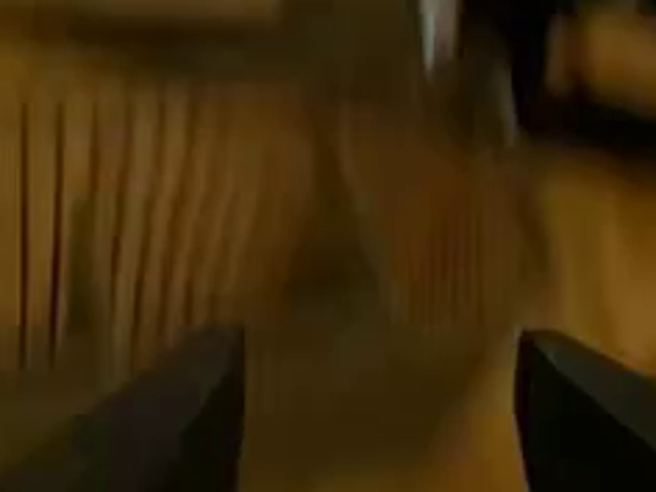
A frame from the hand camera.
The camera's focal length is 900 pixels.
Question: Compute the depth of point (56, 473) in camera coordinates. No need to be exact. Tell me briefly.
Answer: From the lens, point (56, 473) is about 3 inches away.

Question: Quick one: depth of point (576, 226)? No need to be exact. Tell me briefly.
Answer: From the lens, point (576, 226) is about 22 inches away.

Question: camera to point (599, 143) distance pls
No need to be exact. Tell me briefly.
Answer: The camera depth at point (599, 143) is 24 inches.

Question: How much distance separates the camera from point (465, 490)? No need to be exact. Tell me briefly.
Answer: The range from the camera to point (465, 490) is 16 inches.

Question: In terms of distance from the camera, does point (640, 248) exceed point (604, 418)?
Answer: yep

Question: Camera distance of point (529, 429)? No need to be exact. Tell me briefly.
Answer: Along the camera's viewing axis, point (529, 429) is 4 inches out.

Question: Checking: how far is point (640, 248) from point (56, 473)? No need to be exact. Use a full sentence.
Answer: The vector from point (640, 248) to point (56, 473) has a length of 21 inches.

